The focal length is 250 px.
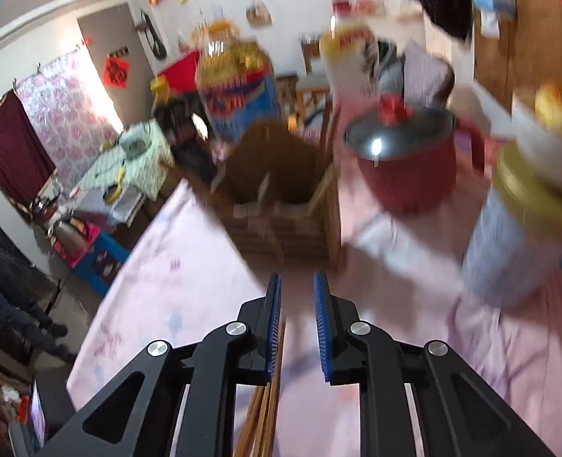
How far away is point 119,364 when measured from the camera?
1.012ft

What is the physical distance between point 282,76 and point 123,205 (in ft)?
6.127

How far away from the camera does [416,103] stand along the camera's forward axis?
11.85 inches

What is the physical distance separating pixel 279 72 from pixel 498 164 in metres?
2.558

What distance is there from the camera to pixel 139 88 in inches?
90.16

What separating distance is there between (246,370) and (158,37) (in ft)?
10.785

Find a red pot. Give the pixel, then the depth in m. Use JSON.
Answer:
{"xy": [402, 154], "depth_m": 0.265}

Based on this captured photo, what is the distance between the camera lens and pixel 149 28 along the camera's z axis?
1.946 meters

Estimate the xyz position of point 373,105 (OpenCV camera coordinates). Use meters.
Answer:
(0.165, -0.222, 0.399)

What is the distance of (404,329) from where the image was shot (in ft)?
0.846

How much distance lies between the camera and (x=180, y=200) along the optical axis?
0.555 metres

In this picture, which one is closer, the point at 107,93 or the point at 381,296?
the point at 381,296

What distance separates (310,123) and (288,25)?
160.5 centimetres

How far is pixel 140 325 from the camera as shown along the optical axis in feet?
1.160

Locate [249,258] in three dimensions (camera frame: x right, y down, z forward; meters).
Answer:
(-0.046, 0.043, 0.366)

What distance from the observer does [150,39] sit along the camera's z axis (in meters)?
2.056

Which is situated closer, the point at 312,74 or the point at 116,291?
the point at 116,291
